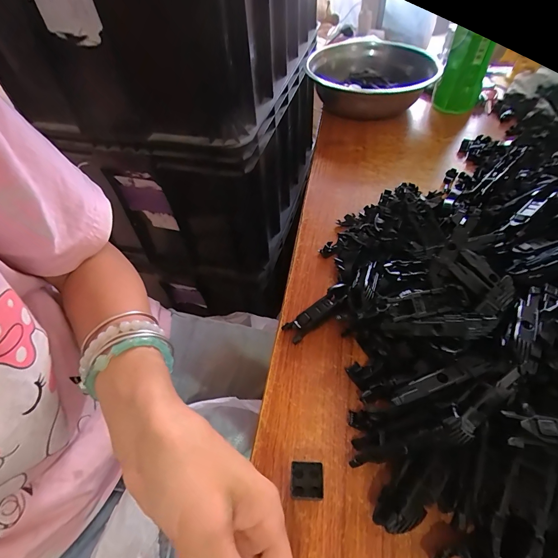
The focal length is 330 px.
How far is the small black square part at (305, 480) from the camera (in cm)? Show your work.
Edge pixels: (306, 461), (306, 499)
True size ≈ 2.4 cm
Apparent size = 499 − 461 = 38 px
Depth = focal length × true size / apparent size = 330 × 2.4 / 38 = 20.8 cm
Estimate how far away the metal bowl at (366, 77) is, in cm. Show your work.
Edge pixels: (306, 72), (442, 72)
True size ≈ 21.4 cm
Apparent size = 442 − 306 = 136 px
Depth = focal length × true size / apparent size = 330 × 21.4 / 136 = 51.9 cm
